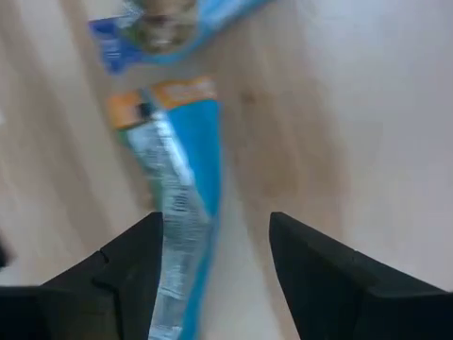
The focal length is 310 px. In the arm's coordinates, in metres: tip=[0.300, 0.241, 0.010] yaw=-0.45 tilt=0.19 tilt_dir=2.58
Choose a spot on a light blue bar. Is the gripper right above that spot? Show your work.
Light blue bar: at (179, 204)
Where the gripper would land: (218, 224)
Gap right in the image ≈ -0.012 m
Gap up in the image ≈ 0.011 m
Image right, in the arm's axes = (cos(yaw), sin(yaw)) = (cos(-0.45), sin(-0.45)) = (0.900, -0.435)
Image up, in the arm's axes = (-sin(yaw), cos(yaw)) = (0.435, 0.900)
Move = gap right × image right + gap up × image up = -0.012 × (0.900, -0.435) + 0.011 × (0.435, 0.900) = (-0.006, 0.015) m
Target = tip + move = (0.300, 0.241) + (-0.006, 0.015) = (0.294, 0.256) m
Distance to move = √((-0.006)² + 0.015²) = 0.016 m
Lined up (within 0.02 m)? 0.016 < 0.02, so yes
